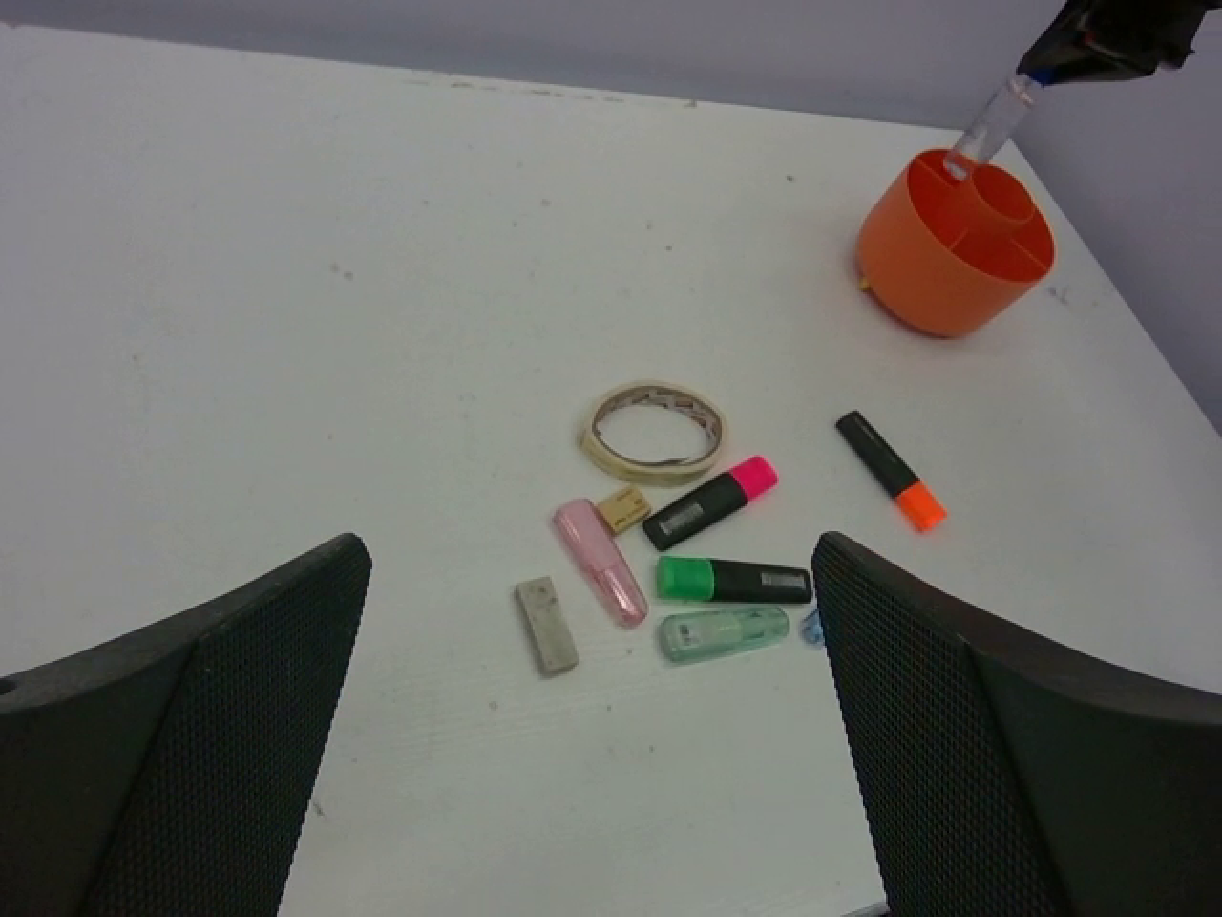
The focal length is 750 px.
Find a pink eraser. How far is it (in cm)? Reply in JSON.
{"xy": [583, 530], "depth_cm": 45.9}
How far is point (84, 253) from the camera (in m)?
0.47
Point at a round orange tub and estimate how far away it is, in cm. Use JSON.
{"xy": [951, 249], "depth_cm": 61.6}
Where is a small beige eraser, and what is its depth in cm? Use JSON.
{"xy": [537, 593], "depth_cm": 43.1}
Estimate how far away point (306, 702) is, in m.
0.12
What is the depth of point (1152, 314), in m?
0.81
